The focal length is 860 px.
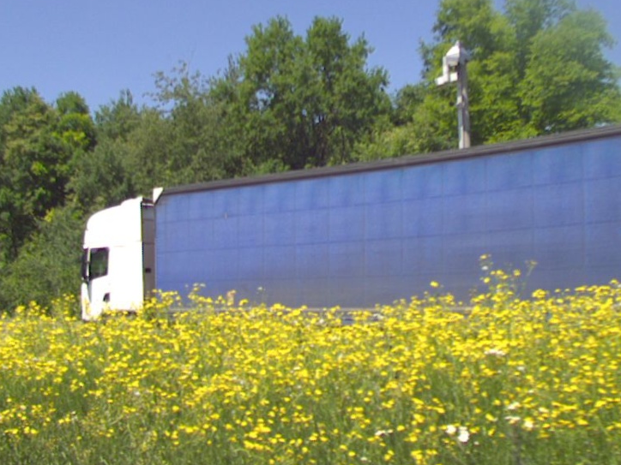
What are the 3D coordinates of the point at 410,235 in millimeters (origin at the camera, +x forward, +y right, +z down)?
(14780, 1684, 63)

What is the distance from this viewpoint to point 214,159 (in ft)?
170

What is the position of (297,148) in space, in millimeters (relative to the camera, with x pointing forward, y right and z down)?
(52980, -908, -4949)

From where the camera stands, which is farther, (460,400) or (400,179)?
(400,179)

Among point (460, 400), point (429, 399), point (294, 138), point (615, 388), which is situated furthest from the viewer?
point (294, 138)

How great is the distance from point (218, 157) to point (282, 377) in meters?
46.0

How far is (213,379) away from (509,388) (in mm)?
1206

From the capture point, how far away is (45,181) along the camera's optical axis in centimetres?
6107

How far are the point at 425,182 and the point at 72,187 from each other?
4877cm

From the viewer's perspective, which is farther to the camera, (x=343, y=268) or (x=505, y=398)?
(x=343, y=268)

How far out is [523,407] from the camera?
9.31 ft

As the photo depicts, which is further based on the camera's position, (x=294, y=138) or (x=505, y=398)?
(x=294, y=138)

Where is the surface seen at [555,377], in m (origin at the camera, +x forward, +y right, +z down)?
(2.70, 0.76, 0.44)

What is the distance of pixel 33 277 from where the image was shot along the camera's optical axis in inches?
2228

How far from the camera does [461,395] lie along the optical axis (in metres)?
2.97

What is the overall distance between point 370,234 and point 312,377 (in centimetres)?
1227

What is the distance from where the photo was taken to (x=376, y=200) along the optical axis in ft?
50.0

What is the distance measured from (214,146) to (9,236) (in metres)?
26.4

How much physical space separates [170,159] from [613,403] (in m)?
57.0

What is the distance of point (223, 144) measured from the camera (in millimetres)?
49795

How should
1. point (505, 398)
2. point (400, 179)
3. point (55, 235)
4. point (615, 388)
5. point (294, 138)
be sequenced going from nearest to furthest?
point (615, 388) → point (505, 398) → point (400, 179) → point (294, 138) → point (55, 235)

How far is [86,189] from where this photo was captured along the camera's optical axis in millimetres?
57090

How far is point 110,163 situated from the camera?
50296 mm
